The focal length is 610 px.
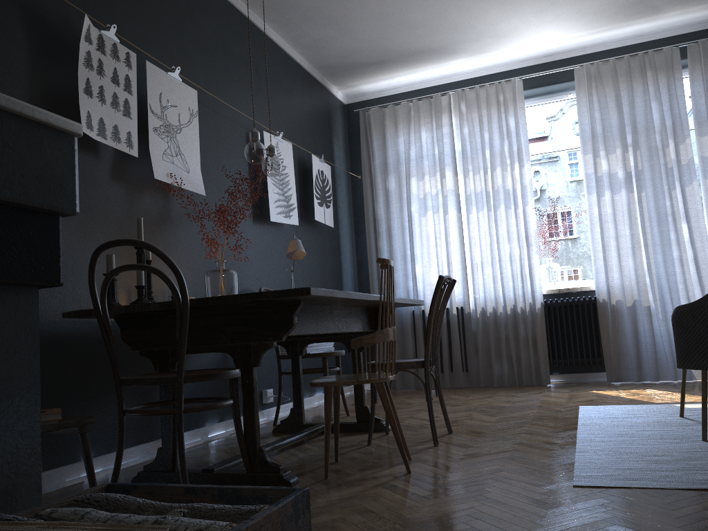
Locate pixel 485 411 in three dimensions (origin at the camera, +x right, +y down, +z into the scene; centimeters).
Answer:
(85, 88, 399)

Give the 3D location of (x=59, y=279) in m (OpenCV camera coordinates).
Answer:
(-0.53, 0.01, 1.10)

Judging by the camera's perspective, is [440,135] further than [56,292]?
Yes

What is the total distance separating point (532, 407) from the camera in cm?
400

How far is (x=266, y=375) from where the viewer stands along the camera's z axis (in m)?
4.31

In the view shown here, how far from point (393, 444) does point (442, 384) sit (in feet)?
9.10

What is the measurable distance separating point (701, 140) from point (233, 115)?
149 inches

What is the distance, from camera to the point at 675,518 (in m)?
1.65

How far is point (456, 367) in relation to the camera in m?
5.60

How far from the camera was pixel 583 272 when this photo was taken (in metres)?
5.66

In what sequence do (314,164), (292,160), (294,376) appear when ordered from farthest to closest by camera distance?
(314,164), (292,160), (294,376)

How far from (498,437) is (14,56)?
2.78 metres

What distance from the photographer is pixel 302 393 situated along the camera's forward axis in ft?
12.0

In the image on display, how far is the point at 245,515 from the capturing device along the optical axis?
2.70 feet

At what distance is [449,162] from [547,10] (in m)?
1.54

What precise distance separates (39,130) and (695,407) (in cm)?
364

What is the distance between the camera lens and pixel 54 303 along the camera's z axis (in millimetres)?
2643

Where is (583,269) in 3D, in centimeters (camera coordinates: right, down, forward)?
(212, -6, 566)

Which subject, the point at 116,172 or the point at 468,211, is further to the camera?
the point at 468,211

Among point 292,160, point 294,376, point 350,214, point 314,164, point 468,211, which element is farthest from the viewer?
point 350,214

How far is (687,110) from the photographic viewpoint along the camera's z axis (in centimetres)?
545

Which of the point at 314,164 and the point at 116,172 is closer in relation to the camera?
the point at 116,172

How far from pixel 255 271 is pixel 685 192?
11.6ft
